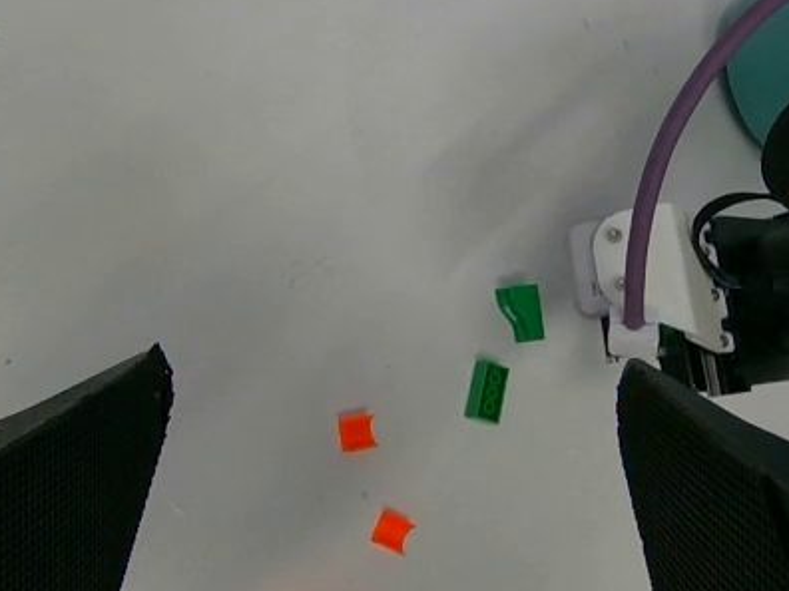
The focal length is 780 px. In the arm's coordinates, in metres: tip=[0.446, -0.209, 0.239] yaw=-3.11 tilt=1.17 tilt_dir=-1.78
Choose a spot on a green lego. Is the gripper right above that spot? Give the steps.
Green lego: at (487, 393)
Where the gripper would land: (162, 415)
Error right in the picture: about 0.167 m
Error up in the picture: about 0.017 m
Picture right, in the arm's axes = (cos(yaw), sin(yaw)) = (cos(-3.11), sin(-3.11)) = (-1.000, -0.032)
Picture up, in the arm's axes = (-sin(yaw), cos(yaw)) = (0.032, -1.000)
Move = error right * picture right + error up * picture up = 0.167 * (-1.000, -0.032) + 0.017 * (0.032, -1.000) = (-0.166, -0.022) m
Goal = tip + move = (0.446, -0.209) + (-0.166, -0.022) = (0.280, -0.231) m
Distance to move = sqrt((-0.166)^2 + (-0.022)^2) = 0.167 m
Lined up (within 0.02 m)? 0.167 >= 0.02, so no
